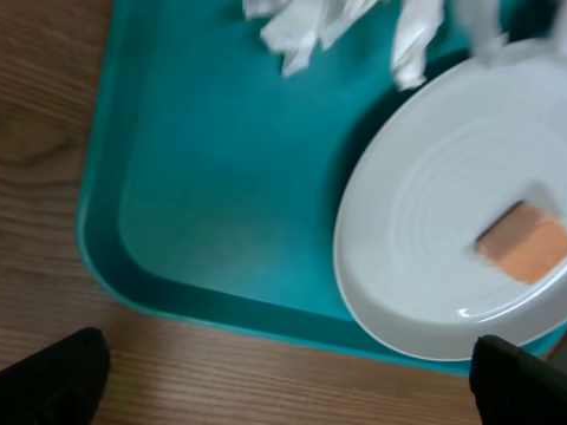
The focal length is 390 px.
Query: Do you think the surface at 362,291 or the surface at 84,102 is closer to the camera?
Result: The surface at 84,102.
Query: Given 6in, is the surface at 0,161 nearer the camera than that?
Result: No.
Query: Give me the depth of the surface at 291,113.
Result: 7.2in.
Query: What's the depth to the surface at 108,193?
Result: 7.1in.
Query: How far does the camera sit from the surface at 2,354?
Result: 8.8in.
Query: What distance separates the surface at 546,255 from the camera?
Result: 8.2in.
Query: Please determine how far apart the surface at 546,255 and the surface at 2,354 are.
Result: 12.3in.
